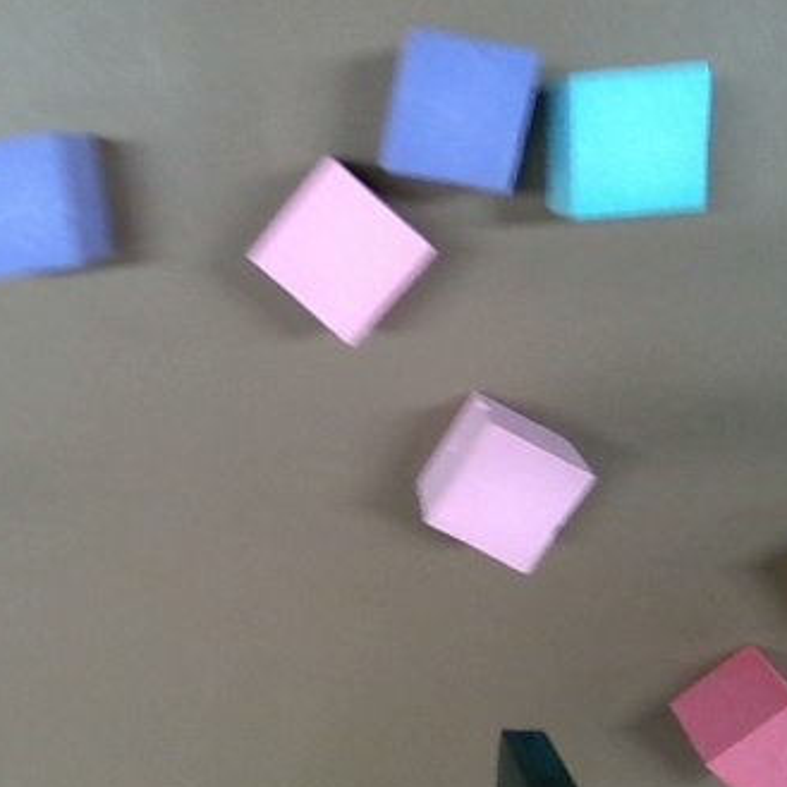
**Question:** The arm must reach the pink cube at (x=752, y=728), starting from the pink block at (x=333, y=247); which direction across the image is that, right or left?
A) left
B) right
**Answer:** B

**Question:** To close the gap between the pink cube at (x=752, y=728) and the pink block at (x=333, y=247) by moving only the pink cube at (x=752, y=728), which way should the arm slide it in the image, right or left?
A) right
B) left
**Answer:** B

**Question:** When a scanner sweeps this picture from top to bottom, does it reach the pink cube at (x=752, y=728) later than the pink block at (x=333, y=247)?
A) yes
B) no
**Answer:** A

